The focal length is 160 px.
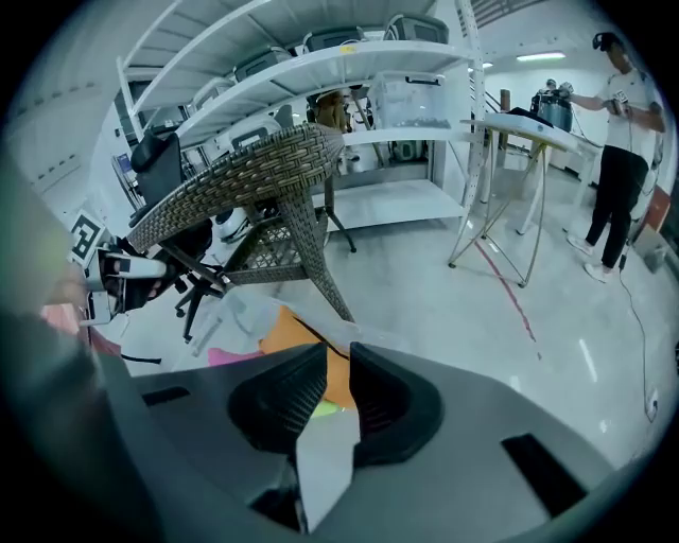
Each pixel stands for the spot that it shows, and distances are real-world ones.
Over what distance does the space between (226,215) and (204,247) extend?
0.453 metres

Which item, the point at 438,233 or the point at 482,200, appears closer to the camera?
the point at 438,233

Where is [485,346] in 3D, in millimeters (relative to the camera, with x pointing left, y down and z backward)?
(-546, 303, -460)

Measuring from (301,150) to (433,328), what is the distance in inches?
27.10

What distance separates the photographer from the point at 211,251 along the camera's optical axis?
121.6cm

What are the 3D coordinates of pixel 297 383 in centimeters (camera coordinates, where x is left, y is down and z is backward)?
(2.5, 6.5, -7.7)

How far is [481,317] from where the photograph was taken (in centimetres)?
54.0

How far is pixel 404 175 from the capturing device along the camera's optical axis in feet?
3.971

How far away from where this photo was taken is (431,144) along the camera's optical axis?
0.980 meters

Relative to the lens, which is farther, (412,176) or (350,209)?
(412,176)

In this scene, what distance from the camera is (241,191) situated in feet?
0.573

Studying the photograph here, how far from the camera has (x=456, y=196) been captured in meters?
1.103

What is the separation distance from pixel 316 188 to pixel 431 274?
3.622ft

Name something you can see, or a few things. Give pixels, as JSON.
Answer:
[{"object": "orange pillow", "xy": [285, 329]}, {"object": "person", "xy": [620, 158]}]

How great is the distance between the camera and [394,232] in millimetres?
1031

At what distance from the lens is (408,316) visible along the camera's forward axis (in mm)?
628

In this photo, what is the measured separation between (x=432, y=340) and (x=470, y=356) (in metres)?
0.160

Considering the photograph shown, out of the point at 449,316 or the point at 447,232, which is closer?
the point at 449,316
